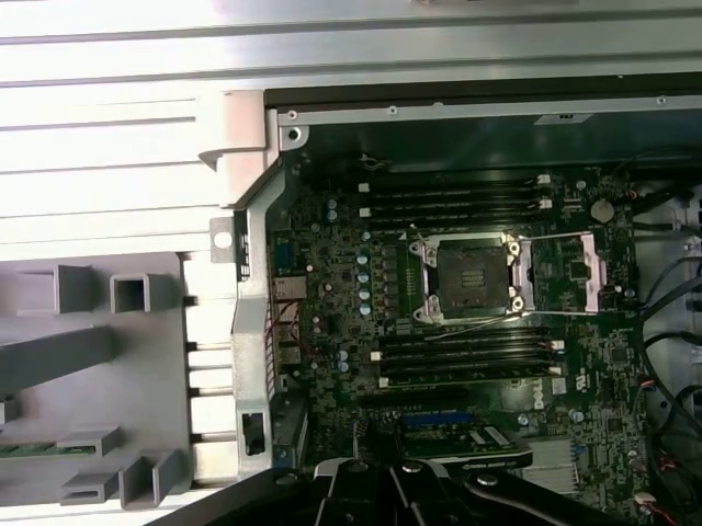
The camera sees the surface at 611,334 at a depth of 36.6 cm.
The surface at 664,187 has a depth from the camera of 38.4 cm.
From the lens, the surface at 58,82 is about 38.4 cm away.
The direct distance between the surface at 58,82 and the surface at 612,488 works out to 59.6 cm.
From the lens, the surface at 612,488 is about 36.1 cm away.
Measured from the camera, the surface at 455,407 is 36.0 cm away.
